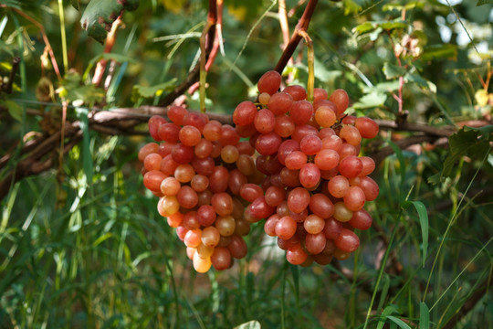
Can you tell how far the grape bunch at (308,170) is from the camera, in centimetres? 64.4
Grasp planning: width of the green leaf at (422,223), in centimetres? 0.8
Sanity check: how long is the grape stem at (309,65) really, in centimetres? 6.7
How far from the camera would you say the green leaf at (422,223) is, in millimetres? 703
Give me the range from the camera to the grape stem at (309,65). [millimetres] 687
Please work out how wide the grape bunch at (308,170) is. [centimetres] 12.5
